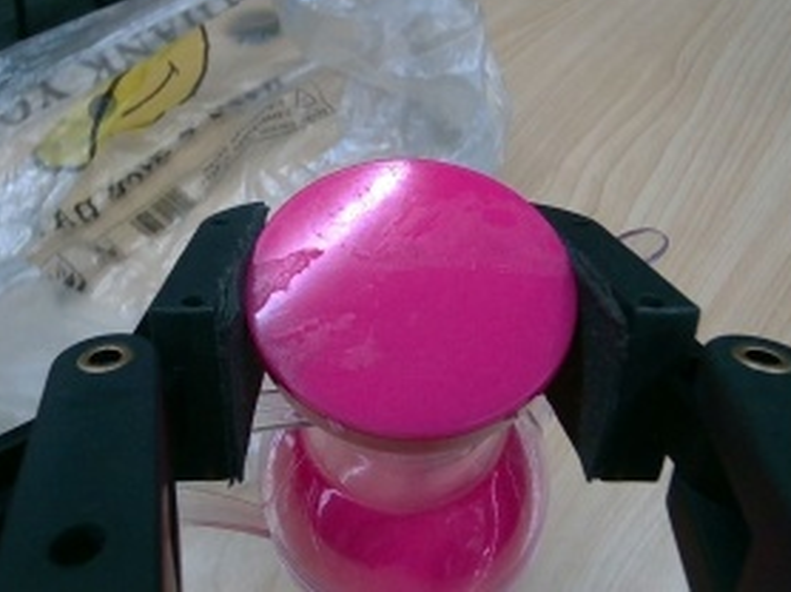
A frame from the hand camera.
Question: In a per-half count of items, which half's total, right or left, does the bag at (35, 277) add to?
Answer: Left.

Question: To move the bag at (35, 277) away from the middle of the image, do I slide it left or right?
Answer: Left.

